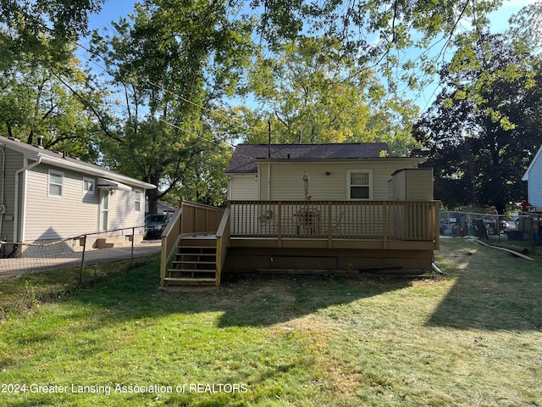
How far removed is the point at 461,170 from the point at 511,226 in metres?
4.43

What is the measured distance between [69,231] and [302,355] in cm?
1119

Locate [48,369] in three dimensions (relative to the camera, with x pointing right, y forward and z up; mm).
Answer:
(-2226, 3295, -1658)

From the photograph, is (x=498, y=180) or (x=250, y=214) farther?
(x=498, y=180)

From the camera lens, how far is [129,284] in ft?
23.7

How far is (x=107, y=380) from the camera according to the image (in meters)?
3.04

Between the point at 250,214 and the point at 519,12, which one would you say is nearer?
the point at 519,12

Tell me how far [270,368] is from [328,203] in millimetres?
5123

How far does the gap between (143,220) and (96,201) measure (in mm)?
5068

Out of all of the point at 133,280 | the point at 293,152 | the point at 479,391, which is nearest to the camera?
the point at 479,391

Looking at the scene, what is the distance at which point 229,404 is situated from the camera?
2.67 m

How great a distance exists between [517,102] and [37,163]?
2427cm

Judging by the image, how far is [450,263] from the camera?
9898 millimetres

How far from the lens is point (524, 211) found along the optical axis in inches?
629

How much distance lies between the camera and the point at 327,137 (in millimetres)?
25703

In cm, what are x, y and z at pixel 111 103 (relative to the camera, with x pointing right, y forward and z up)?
(-1150, 2370, 723)

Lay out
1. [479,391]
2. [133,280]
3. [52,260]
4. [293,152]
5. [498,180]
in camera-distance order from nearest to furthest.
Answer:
[479,391] < [133,280] < [52,260] < [293,152] < [498,180]

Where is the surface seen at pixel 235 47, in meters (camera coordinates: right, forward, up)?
(-0.66, 6.15, 2.92)

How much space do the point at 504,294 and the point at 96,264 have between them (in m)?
9.20

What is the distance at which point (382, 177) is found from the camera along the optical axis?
1038cm

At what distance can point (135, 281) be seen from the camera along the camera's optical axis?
7.54 m

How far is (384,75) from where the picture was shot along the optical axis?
649 centimetres

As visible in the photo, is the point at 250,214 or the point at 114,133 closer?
the point at 250,214
